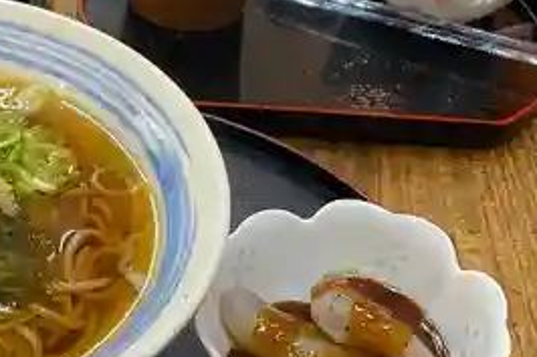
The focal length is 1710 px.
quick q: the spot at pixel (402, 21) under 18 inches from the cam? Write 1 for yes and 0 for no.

0

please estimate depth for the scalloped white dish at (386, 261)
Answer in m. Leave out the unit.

0.564

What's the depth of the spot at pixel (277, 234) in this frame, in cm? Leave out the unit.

56.5

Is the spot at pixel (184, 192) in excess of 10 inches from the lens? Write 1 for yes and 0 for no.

1

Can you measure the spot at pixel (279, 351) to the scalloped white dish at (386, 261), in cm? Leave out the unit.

5.3

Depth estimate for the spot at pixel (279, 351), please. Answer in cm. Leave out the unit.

54.2

